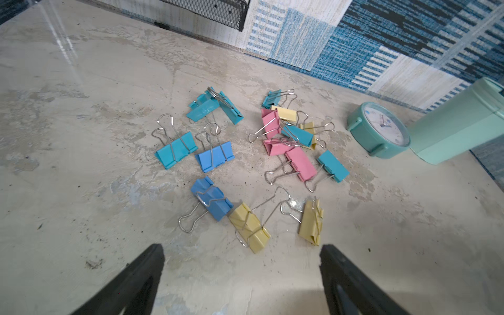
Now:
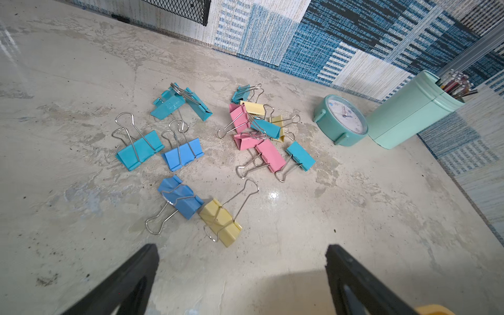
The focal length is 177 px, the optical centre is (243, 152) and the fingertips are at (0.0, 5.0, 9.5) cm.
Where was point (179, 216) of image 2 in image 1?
[210, 217]
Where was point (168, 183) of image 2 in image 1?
[201, 184]
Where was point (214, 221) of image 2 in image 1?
[244, 226]
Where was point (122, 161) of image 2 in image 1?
[160, 159]
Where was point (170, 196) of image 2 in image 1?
[204, 197]
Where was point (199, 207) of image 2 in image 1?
[229, 210]
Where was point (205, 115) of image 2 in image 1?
[236, 119]
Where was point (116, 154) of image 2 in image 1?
[155, 152]
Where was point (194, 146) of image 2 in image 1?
[225, 149]
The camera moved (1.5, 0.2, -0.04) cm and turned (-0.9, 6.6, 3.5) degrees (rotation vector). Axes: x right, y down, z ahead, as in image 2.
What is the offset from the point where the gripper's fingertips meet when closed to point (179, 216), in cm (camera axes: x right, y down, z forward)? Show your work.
Same point in image 1: (210, 217)
Lens distortion: small, but non-square pixels can throw off triangulation
Depth ≈ 20.6 cm
Right of the camera ≈ -7.4 cm
Down from the camera ≈ 7.0 cm
Offset = (right, down, depth) − fingertips = (-7.4, 7.0, 20.6) − (0.0, 5.0, 9.5) = (-7.4, 2.0, 11.1) cm
Between the fingers? no
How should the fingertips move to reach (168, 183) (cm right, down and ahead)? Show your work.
Same point in image 1: (201, 184)
Lens distortion: small
Without the rotation = (201, 184) rotated by (0.9, -6.6, -3.5) degrees = (181, 185)
Shift in x = 181 − 168 = 13 px
Pixels from centre = 181 − 243 = -62 px
Depth = (focal length × move right − pixels from centre × move ahead) ÷ shift = (177 × 1.5 − (-62) × (-0.04)) ÷ 13 = (265.5 − 2.48) ÷ 13 = 263.02 ÷ 13 = 20.2 cm
Right of the camera ≈ -8.7 cm
Down from the camera ≈ 3.3 cm
Offset = (right, down, depth) − fingertips = (-8.7, 3.3, 20.2) − (0.0, 5.0, 9.5) = (-8.7, -1.7, 10.7) cm
Between the fingers? no
